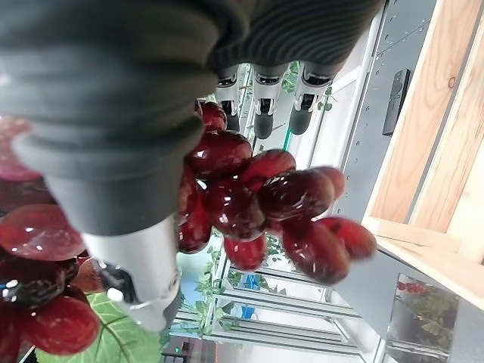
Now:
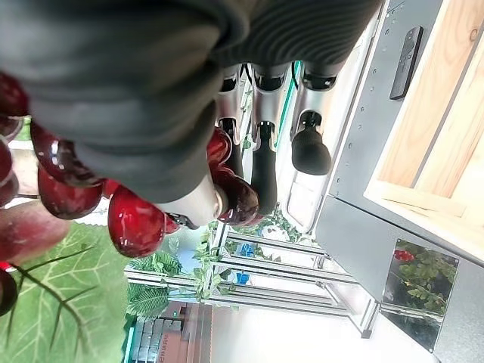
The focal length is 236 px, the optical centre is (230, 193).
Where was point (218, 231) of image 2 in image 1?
[220, 262]
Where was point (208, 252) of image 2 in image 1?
[210, 284]
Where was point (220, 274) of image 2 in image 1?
[222, 308]
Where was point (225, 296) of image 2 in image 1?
[228, 332]
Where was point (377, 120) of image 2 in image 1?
[372, 154]
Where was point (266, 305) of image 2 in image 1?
[271, 342]
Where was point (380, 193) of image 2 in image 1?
[374, 229]
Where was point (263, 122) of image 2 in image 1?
moved
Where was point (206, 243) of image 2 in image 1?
[209, 273]
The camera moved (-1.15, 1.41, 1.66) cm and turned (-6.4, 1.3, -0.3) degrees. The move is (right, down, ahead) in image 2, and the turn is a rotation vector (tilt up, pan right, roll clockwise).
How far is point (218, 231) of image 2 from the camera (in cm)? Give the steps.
In image 1: (220, 262)
Lens distortion: small
With the camera's turn undone = (220, 262) rotated by (6.4, -1.3, 0.3) degrees = (215, 234)
Parallax in x = 215 - 218 = -3 px, too small to triangulate
Estimated depth ≈ 91.6 cm
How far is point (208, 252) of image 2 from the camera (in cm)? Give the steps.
In image 1: (210, 284)
Lens distortion: small
With the camera's turn undone = (210, 284) rotated by (6.4, -1.3, 0.3) degrees = (205, 255)
Parallax in x = 205 - 208 = -3 px, too small to triangulate
Estimated depth ≈ 92.6 cm
